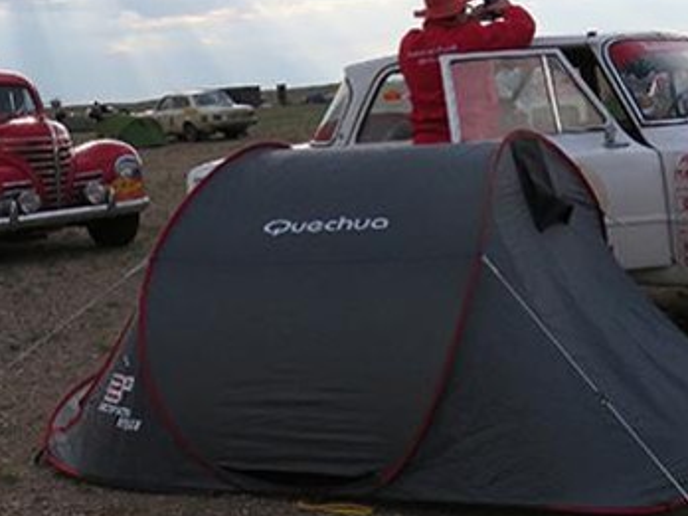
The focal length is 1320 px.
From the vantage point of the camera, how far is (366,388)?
16.8ft

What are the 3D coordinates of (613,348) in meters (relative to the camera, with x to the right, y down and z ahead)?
(1.10, 0.37, 5.34)

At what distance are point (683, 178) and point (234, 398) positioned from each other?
3.03 metres

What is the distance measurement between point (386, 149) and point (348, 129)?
80.5 inches

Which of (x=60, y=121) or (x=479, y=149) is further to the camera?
(x=60, y=121)

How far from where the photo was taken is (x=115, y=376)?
573 centimetres

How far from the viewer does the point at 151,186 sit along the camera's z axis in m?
21.4

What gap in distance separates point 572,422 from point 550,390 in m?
0.14

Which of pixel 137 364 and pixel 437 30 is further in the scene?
pixel 437 30

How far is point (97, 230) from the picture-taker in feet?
45.2

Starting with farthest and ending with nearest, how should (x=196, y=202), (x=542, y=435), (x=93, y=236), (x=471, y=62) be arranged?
(x=93, y=236)
(x=471, y=62)
(x=196, y=202)
(x=542, y=435)

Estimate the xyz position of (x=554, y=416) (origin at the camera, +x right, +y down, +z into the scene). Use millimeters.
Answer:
(793, 594, 4967)

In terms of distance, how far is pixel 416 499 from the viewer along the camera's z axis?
5.06 metres

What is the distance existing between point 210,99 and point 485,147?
30.9m

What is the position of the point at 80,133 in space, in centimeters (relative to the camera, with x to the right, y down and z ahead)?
(-708, -335, 3554)

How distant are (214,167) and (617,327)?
196 cm

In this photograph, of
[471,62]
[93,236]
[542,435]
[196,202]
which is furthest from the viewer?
[93,236]

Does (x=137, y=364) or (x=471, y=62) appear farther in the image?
(x=471, y=62)

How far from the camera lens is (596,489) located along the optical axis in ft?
15.9

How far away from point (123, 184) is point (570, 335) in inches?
345

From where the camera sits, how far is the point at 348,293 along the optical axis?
5250 millimetres

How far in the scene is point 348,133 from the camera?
773cm

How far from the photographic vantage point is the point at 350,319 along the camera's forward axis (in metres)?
5.20
